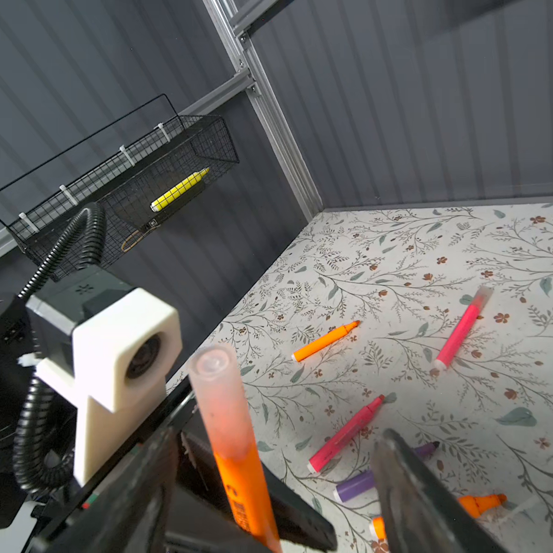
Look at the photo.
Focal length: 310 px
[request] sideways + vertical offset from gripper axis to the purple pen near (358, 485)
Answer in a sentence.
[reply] The sideways and vertical offset from the gripper's axis to the purple pen near (358, 485) is 3.5 inches right and 9.8 inches down.
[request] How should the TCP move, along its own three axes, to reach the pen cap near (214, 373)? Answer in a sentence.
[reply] The TCP reaches the pen cap near (214, 373) after a tool-frame translation of 0.7 inches left, 0.8 inches up and 0.3 inches forward.
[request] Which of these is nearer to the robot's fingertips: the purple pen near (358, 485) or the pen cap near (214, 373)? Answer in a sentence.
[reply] The hand is nearer to either the purple pen near (358, 485) or the pen cap near (214, 373), and that one is the pen cap.
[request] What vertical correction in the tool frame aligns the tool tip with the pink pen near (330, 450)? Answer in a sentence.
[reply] For the arm to point straight at the pink pen near (330, 450), its up/down shift in the gripper's own frame is 10.1 inches down.
